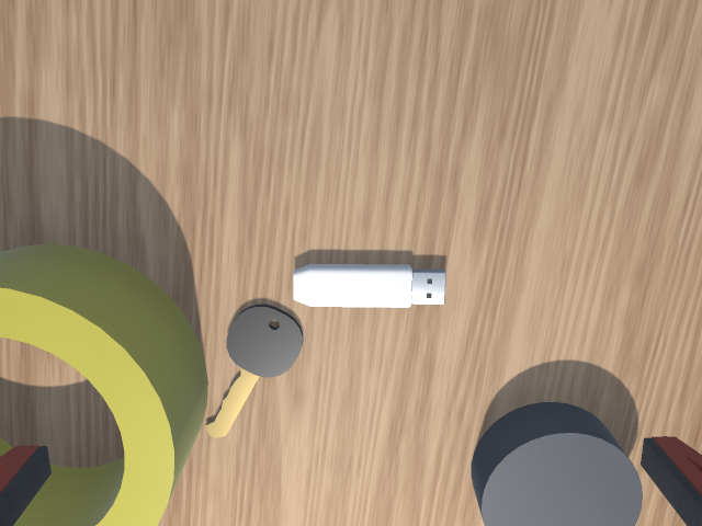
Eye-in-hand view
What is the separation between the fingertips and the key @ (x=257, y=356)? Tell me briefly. I'd put it at 132 mm.
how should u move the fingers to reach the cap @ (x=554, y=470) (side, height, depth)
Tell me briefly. 74 mm right, 71 mm down and 101 mm forward from the fingertips.
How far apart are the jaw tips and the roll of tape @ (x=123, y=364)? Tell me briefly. About 104 mm straight-line.
